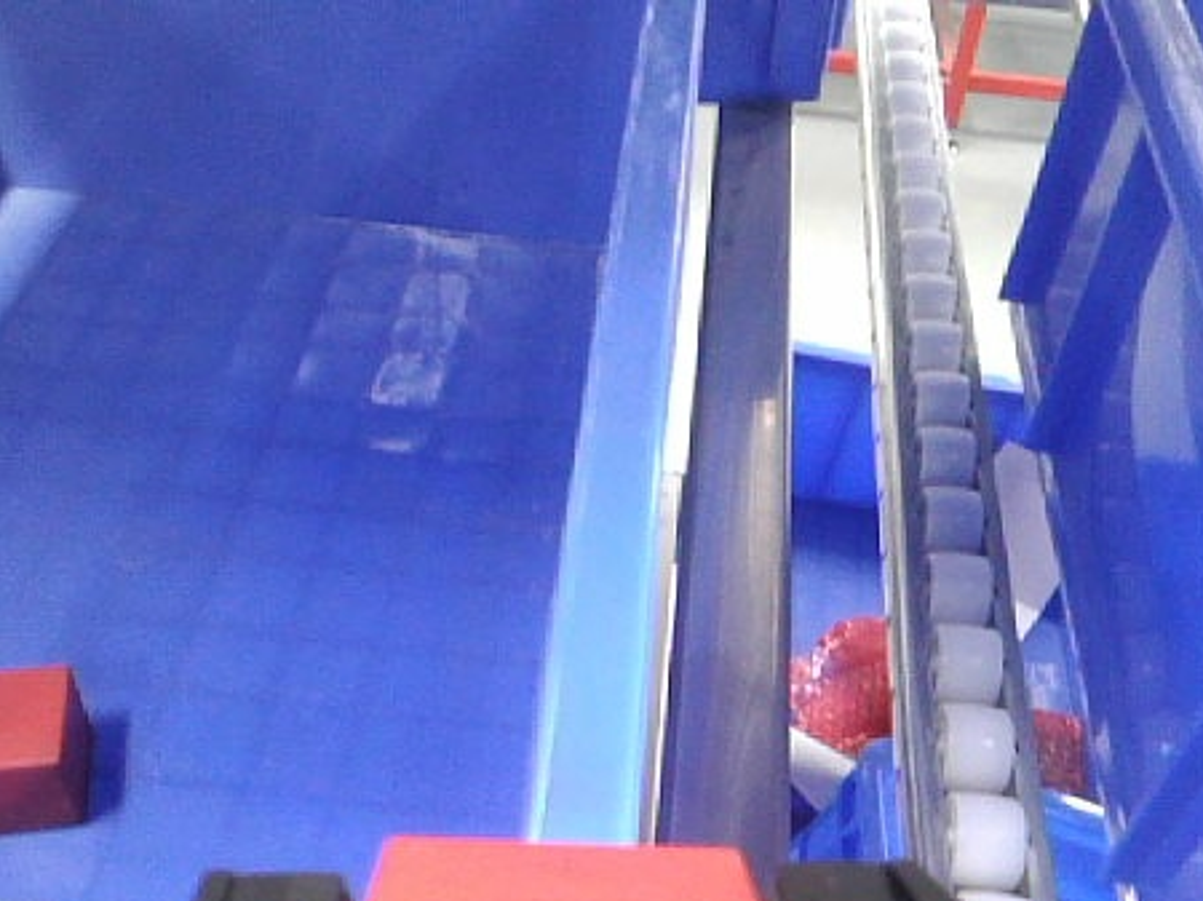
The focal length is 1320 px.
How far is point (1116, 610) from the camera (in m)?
0.441
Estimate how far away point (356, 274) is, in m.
0.589
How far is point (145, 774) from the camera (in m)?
0.414
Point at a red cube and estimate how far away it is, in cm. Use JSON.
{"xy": [9, 768], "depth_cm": 37.4}
